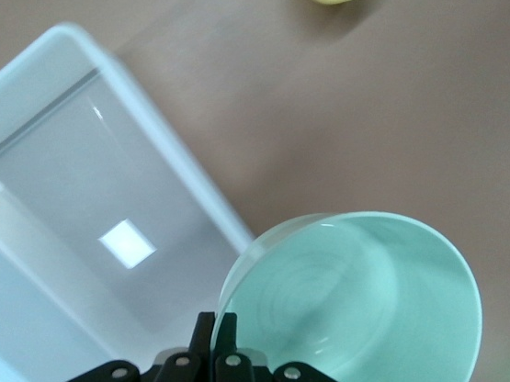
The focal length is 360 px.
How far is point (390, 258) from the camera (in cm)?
18.6
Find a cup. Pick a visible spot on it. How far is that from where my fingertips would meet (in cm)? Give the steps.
Where the fingertips would meet: pixel (216, 333), depth ≈ 16.4 cm
Cup: pixel (366, 296), depth ≈ 19.4 cm
Forward = object depth - fingertip depth = 19.4 - 16.4 = 3.0 cm
Right of the fingertips ≈ 8.0 cm
Down from the fingertips ≈ -0.9 cm
Total distance = √(forward² + right² + down²) = √(3.0² + 8.0² + (-0.9)²) = 8.6 cm
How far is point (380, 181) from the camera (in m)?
0.37
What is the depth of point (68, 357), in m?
0.37
